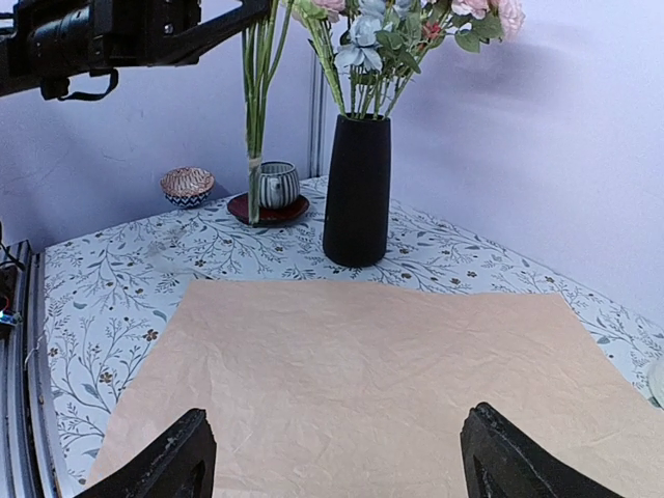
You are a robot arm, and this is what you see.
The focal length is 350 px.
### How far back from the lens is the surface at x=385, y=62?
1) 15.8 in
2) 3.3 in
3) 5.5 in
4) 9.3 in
1) 15.8 in

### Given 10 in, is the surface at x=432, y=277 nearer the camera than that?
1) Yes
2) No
2) No

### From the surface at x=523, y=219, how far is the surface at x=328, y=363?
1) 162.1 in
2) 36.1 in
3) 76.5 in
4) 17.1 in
4) 17.1 in

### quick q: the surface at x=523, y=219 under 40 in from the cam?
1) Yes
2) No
1) Yes

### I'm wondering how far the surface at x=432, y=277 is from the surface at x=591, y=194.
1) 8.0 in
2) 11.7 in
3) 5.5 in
2) 11.7 in

